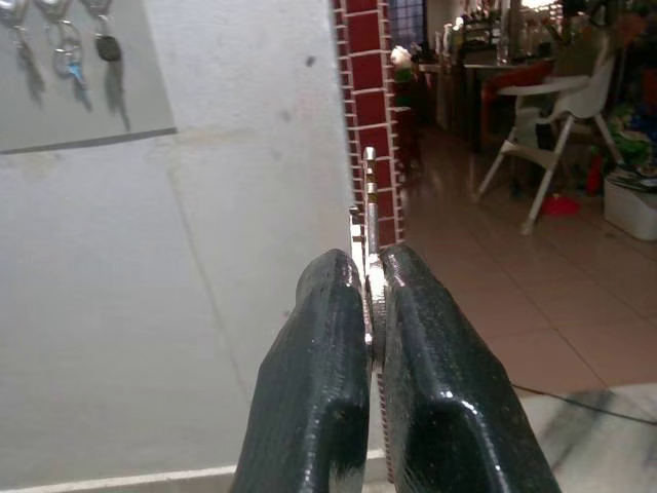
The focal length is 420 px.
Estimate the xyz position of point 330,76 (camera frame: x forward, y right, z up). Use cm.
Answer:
(61.9, 0.1, 24.6)

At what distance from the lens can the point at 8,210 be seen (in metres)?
0.69

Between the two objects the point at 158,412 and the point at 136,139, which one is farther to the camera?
the point at 158,412

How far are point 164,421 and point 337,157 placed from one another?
67.1 cm

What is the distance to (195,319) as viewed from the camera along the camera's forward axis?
2.599ft

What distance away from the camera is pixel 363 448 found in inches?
2.45

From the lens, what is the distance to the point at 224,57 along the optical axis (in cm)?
60.5

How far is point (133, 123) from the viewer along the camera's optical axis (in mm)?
636

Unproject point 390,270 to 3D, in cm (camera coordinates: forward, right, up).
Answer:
(8.5, 1.2, -0.6)

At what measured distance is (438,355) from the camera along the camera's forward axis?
62 mm

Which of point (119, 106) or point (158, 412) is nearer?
point (119, 106)

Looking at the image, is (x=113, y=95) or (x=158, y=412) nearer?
(x=113, y=95)

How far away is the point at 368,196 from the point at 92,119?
66.2 centimetres

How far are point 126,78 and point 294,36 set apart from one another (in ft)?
0.83

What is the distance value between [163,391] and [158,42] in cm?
65.8

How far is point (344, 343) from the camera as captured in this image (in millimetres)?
64

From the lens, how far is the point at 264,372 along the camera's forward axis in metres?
0.07

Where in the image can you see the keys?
(368,220)
